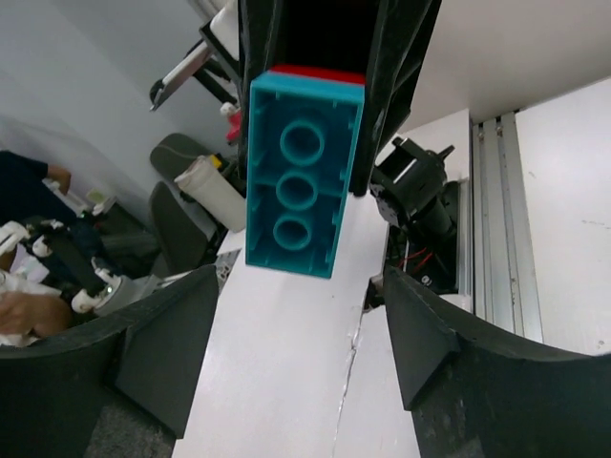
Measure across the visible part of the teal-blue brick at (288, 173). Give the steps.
Actual size ≈ 3.1 cm
Edges: (248, 167), (348, 182)
Size in the image = √((348 − 248)² + (182 − 167)²) = 101 px
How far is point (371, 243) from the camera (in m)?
0.61
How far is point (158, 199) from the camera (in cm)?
181.3
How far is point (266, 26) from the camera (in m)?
0.13
